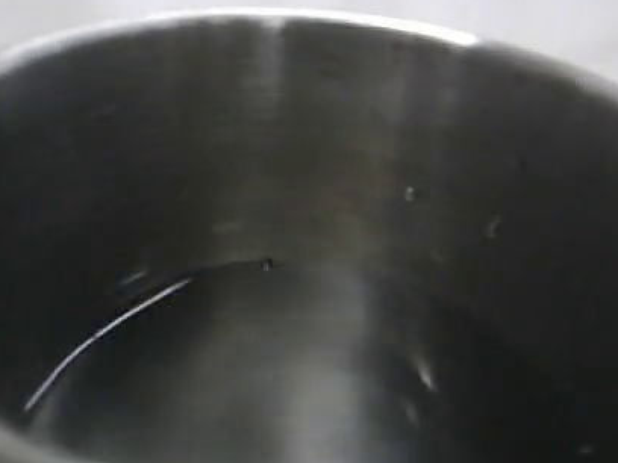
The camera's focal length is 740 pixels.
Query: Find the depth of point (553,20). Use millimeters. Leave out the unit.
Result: 609
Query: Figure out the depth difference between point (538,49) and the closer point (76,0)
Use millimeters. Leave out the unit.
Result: 249
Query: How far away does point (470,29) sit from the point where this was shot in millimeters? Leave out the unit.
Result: 552
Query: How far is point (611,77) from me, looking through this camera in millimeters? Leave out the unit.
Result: 701
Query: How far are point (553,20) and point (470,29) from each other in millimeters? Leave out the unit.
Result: 101
